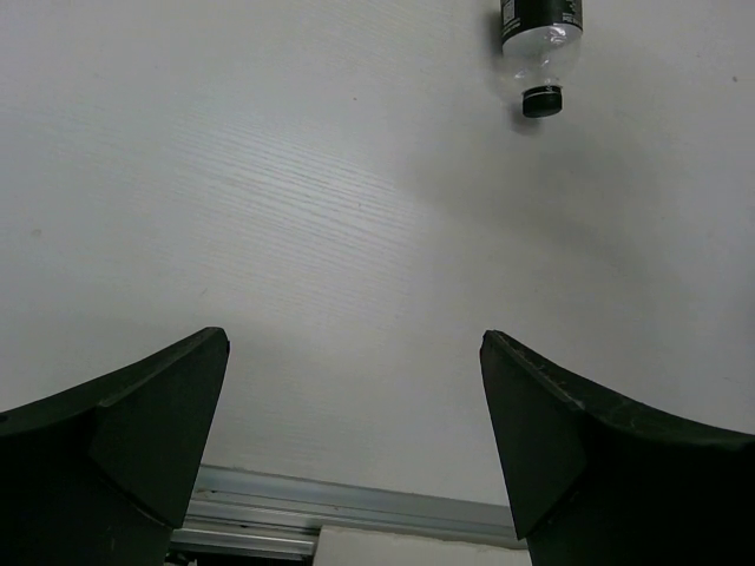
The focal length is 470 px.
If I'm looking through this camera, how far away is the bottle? 361 mm.
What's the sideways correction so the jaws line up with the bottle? 139 mm to the right.
